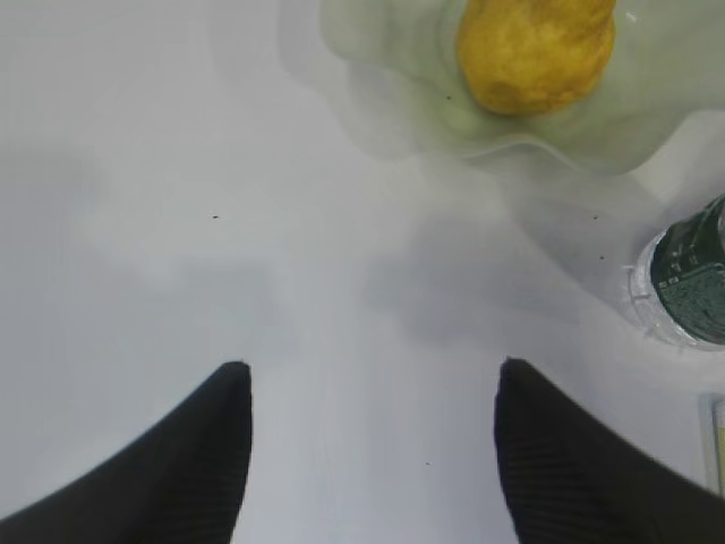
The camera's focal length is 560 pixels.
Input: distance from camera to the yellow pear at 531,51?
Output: About 0.254 meters.
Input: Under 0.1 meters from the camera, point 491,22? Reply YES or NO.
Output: NO.
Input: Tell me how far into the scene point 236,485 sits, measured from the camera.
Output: About 0.108 meters.
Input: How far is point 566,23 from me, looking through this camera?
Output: About 0.245 meters.
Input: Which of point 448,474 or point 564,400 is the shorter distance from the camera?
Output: Point 564,400.
